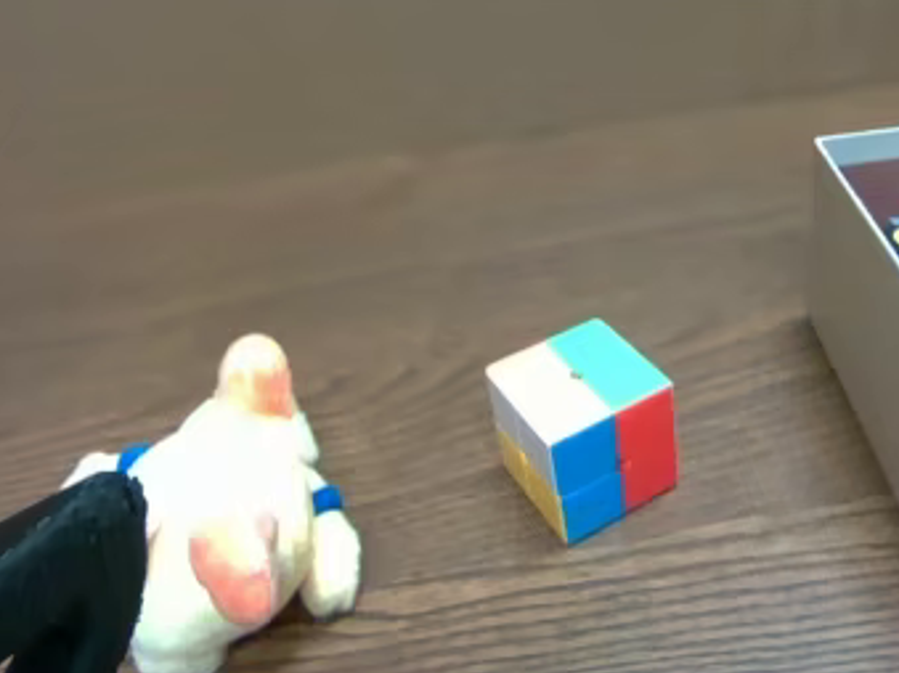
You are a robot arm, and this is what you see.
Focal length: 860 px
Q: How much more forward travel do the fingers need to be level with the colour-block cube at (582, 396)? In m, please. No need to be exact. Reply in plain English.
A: To be level with the colour-block cube at (582, 396), the gripper must still advance 0.16 m.
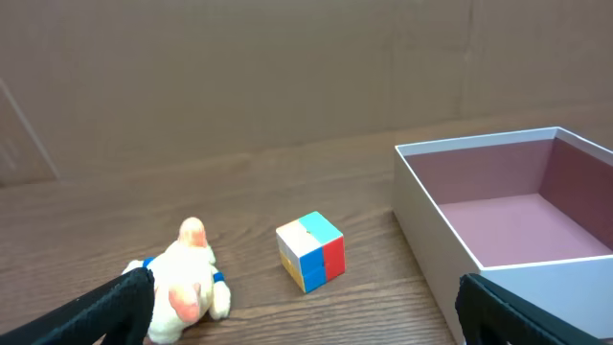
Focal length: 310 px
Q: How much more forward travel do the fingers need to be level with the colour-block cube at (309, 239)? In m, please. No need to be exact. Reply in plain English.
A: To be level with the colour-block cube at (309, 239), the gripper must still advance 0.16 m.
